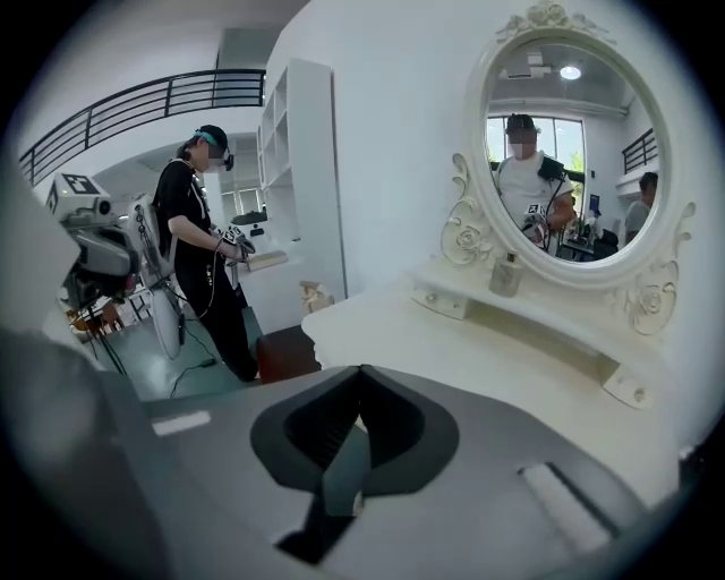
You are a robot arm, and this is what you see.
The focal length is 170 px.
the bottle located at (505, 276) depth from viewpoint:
34 cm
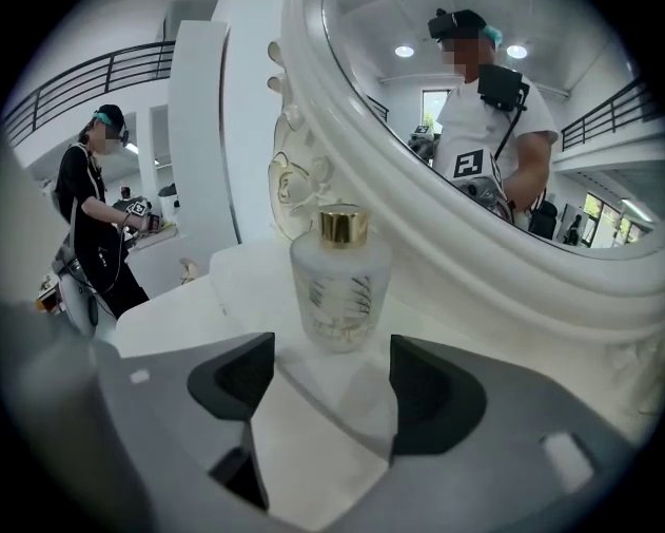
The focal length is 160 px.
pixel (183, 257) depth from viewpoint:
68 cm
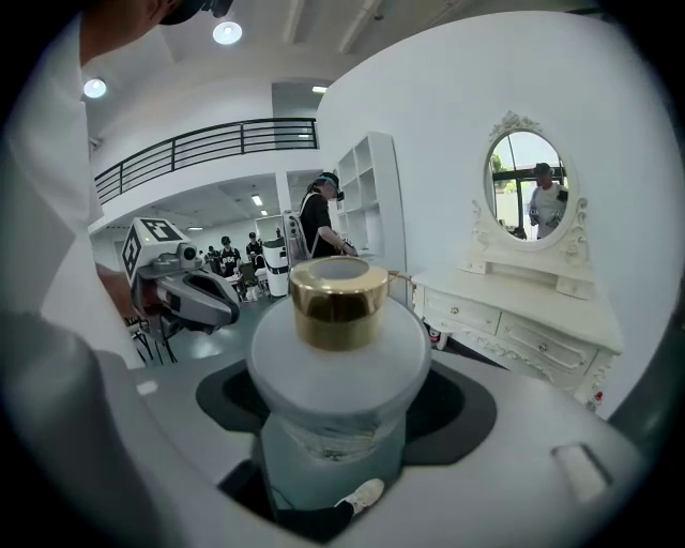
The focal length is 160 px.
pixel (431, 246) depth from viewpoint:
134 cm
